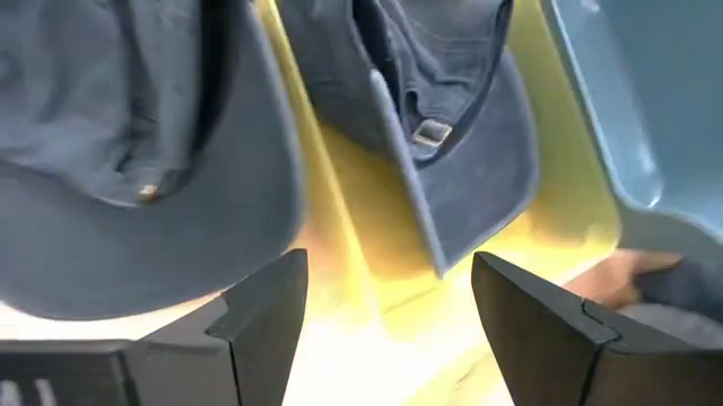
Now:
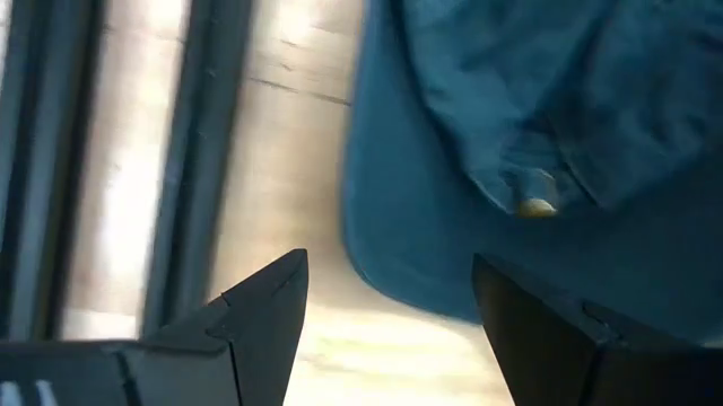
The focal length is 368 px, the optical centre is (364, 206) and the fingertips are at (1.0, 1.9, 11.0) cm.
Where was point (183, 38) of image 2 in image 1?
out of view
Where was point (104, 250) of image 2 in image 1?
out of view
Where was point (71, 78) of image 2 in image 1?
out of view
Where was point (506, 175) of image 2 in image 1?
[127, 182]
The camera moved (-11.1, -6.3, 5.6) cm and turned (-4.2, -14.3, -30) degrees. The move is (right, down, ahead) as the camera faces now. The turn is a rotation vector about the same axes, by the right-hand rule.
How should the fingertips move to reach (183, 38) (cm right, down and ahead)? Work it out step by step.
Same point in image 1: out of view, so can't triangulate
Depth ≈ 13.6 cm
Right of the camera = (x - centre x) · depth / focal length = (183 - 364) · 13.6 / 368 = -6.7 cm
Down from the camera = (y - centre y) · depth / focal length = (38 - 206) · 13.6 / 368 = -6.2 cm
From the fingertips = (right, down, depth) - fingertips = (-6.7, -6.2, 13.6) - (1.0, 1.9, 11.0) = (-7.7, -8.1, 2.6) cm
Between the fingers? no
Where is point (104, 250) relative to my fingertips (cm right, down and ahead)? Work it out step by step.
Same point in image 1: out of view, so can't triangulate
Depth ≈ 13.9 cm
Right of the camera ≈ -10.0 cm
Down from the camera ≈ 1.7 cm
From the fingertips = (right, down, depth) - fingertips = (-10.0, 1.7, 13.9) - (1.0, 1.9, 11.0) = (-11.0, -0.2, 2.9) cm
Between the fingers? no
